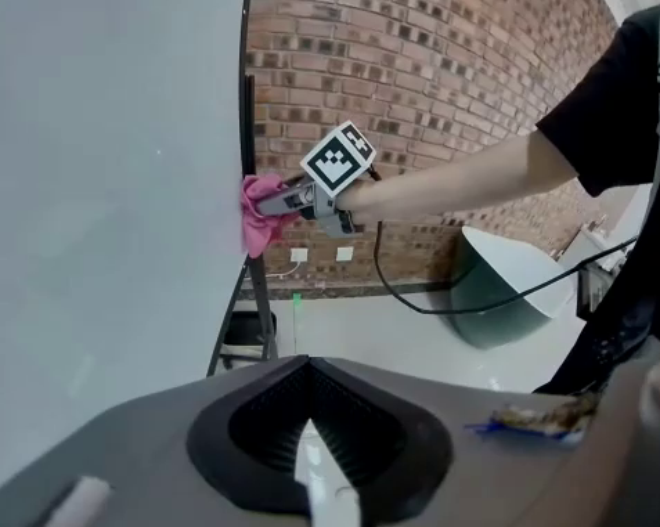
Need depth of the spot at pixel [444, 271] from the camera.
1.391 m

Point to the cloth.
[258, 235]

How far is the spot at pixel [403, 317] located from the spot at pixel [352, 205]?
1.199 m

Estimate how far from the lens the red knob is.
I can't find the red knob in this picture.

